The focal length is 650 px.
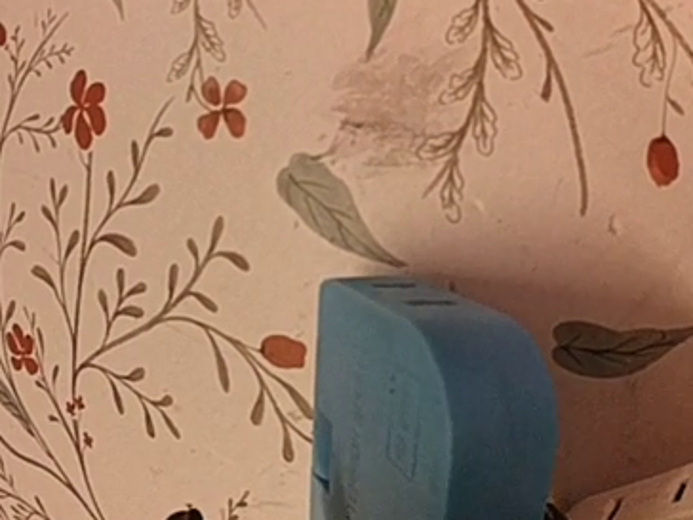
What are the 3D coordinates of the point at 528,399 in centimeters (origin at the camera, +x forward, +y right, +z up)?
(7.7, 2.2, -1.7)

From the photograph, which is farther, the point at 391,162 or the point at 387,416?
the point at 391,162

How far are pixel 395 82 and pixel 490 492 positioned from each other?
76 millimetres

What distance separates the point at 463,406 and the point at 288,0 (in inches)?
3.62

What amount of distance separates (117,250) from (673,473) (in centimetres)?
13.3

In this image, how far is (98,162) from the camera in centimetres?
15.7

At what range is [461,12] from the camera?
0.112m

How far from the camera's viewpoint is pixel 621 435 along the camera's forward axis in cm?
10.8

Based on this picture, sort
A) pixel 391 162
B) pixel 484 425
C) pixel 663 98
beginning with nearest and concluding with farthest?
pixel 484 425 < pixel 663 98 < pixel 391 162

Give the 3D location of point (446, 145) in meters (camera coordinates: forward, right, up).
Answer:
(0.117, 0.018, 0.021)

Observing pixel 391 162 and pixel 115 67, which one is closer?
pixel 391 162

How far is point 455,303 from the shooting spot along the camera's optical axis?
0.310ft

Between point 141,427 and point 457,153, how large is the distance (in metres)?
0.106

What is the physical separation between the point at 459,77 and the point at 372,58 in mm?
18

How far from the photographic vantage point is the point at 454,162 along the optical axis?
0.383ft

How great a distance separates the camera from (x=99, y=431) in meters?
0.168

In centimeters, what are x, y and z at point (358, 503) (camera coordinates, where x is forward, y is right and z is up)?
(10.2, 0.2, -4.0)

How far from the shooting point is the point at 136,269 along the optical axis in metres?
0.154

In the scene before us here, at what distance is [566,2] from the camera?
10.4cm

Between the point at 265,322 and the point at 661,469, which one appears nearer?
the point at 661,469

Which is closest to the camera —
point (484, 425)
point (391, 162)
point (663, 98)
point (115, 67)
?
point (484, 425)

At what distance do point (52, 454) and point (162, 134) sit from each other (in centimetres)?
10.7

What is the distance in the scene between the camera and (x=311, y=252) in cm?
13.2
